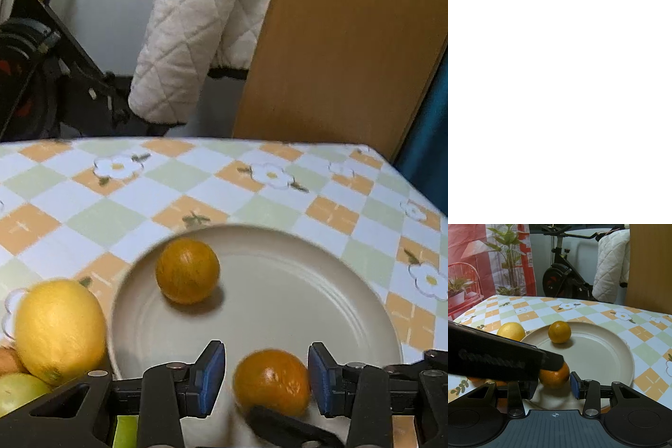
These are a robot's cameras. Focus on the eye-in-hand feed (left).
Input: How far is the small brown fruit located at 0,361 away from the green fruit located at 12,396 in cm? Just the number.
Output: 3.6
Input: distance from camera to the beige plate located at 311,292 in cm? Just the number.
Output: 27.7
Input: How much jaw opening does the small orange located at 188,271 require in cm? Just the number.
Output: 4.3
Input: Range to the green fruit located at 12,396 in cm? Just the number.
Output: 12.6
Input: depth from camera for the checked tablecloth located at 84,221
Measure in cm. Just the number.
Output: 28.0
